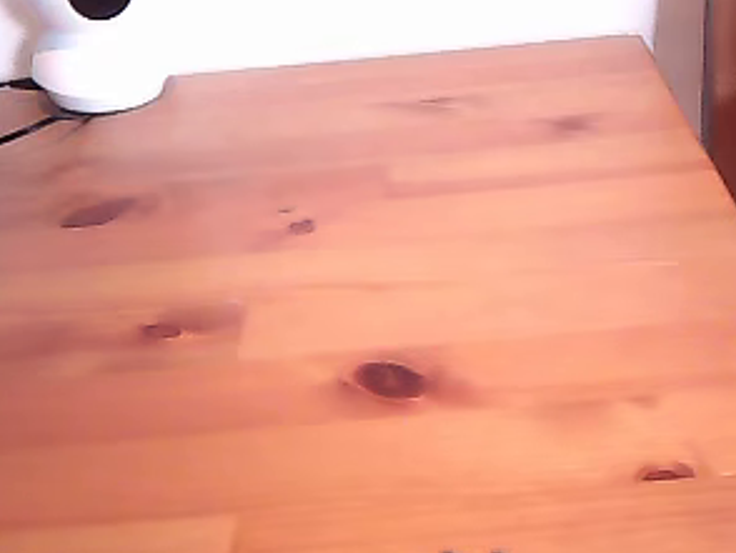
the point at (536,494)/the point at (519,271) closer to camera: the point at (536,494)
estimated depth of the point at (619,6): 29.5 inches
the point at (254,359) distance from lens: 17.5 inches
